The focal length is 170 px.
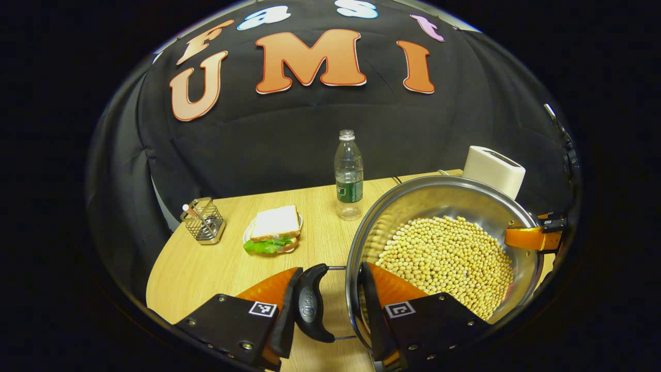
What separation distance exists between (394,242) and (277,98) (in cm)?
51.3

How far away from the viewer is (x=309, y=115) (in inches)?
18.43

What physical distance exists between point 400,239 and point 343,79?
497 mm

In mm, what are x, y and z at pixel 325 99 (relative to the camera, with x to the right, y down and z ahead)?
(-15, -307, 438)

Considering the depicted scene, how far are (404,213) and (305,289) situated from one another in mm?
156

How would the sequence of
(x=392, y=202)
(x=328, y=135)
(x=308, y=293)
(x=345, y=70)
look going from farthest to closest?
(x=328, y=135)
(x=345, y=70)
(x=392, y=202)
(x=308, y=293)

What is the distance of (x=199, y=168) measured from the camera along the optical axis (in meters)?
0.50

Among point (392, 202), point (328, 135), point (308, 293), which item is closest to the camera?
point (308, 293)

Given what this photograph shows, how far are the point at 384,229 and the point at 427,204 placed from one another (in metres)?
0.08

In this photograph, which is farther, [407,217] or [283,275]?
[407,217]

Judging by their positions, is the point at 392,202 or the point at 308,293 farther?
the point at 392,202

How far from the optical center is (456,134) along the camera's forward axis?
53.6 centimetres

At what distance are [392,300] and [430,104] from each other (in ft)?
2.22

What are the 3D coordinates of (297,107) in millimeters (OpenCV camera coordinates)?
(-103, -282, 445)

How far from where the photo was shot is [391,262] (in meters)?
0.16

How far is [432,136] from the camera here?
0.55m

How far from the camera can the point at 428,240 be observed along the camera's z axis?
17.4cm

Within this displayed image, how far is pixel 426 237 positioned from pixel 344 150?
21.1 cm

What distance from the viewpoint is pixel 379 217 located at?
0.533ft

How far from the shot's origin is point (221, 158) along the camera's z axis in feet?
1.67

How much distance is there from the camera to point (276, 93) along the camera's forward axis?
1.313 feet

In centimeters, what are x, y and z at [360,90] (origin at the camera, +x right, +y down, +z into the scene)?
(9.5, -34.7, 42.1)

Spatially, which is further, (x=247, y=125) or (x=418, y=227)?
(x=247, y=125)
